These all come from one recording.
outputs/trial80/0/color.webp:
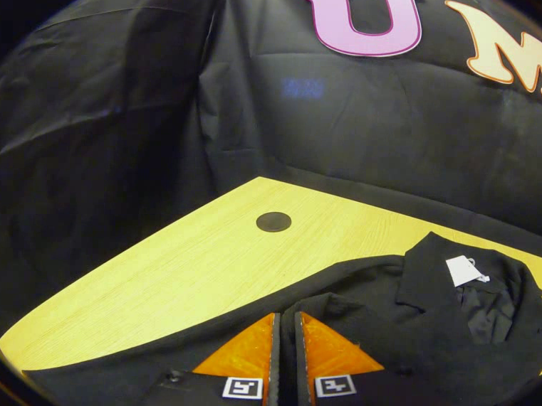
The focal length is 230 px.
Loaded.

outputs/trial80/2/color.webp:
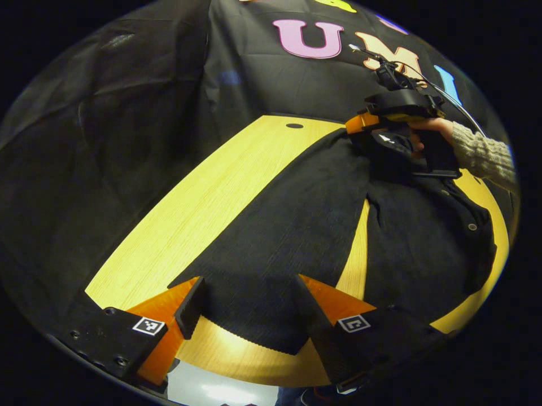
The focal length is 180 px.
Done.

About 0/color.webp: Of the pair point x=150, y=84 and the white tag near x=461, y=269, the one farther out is point x=150, y=84.
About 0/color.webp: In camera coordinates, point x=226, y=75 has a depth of 25.3 inches.
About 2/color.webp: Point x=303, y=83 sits 22.6 inches from the camera.
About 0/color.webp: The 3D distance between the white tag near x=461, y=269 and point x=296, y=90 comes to 22.4 inches.
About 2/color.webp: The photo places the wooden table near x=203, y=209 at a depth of 8.4 inches.
